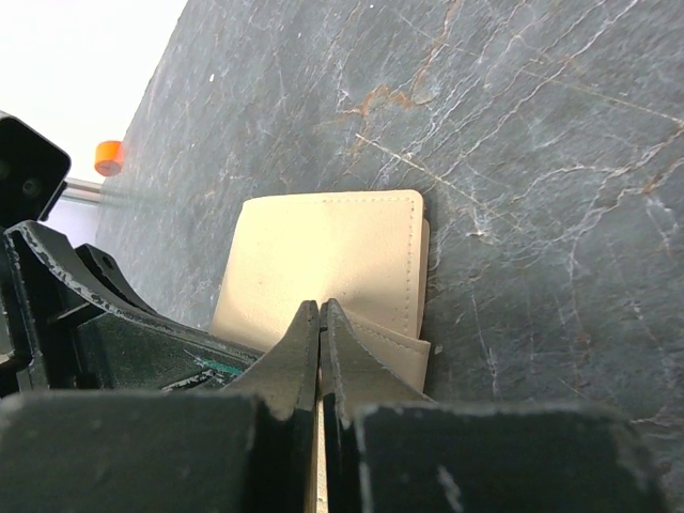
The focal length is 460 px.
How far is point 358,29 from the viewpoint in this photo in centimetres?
20.0

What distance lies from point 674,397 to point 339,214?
0.390 ft

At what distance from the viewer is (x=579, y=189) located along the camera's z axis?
11.6 cm

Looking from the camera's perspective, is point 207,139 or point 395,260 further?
point 207,139

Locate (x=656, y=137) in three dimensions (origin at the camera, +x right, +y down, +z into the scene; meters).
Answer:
(0.070, -0.026, 0.104)

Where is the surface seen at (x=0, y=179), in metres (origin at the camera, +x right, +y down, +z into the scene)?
(-0.139, -0.031, 0.181)

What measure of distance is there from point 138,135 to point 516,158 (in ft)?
1.654

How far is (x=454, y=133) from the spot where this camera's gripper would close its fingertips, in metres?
0.071

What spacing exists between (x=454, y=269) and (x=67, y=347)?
131 mm

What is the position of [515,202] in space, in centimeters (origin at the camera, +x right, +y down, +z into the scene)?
(4.8, -1.5, 13.0)

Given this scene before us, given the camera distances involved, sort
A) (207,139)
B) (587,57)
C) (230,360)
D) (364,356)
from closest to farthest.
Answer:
(364,356) → (587,57) → (230,360) → (207,139)

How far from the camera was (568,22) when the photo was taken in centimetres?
12.4

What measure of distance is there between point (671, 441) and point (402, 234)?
91 millimetres

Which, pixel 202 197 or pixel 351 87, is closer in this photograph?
pixel 351 87

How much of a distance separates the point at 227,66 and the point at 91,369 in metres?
0.243

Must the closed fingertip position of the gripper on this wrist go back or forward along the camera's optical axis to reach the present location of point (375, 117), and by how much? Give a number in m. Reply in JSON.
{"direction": "forward", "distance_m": 0.034}

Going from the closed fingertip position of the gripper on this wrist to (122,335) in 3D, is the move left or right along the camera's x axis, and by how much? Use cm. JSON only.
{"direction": "left", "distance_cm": 6.9}

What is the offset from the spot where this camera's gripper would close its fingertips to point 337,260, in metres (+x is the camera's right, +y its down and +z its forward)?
(0.005, -0.016, 0.027)

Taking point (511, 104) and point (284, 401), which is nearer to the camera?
point (284, 401)

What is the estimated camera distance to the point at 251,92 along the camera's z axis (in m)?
0.283

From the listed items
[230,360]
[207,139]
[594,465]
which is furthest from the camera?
[207,139]

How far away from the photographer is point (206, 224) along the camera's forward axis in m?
0.314

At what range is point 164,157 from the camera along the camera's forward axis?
1.390 feet

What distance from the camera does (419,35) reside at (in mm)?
170

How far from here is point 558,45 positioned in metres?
0.125

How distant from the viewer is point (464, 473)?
3.1 cm
